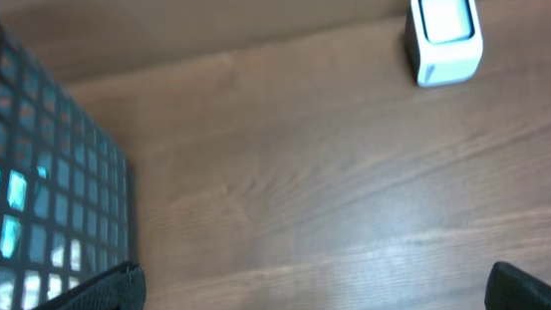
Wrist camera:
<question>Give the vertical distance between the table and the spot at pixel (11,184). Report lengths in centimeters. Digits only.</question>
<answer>22.1</answer>
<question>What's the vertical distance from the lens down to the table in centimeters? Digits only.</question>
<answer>42.4</answer>
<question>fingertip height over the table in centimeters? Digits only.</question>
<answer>32.4</answer>
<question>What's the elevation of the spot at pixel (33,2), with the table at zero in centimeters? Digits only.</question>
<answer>13.7</answer>
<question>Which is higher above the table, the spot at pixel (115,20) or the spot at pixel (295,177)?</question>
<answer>spot at pixel (115,20)</answer>
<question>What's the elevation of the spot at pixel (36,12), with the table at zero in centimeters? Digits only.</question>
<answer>12.3</answer>
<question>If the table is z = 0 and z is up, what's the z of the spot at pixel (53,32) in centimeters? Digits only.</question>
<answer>8.8</answer>
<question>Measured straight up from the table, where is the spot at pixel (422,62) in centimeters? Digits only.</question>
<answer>5.1</answer>
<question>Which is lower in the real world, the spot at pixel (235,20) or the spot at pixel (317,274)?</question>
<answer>spot at pixel (317,274)</answer>
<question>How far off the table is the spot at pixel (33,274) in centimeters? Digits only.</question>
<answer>19.2</answer>
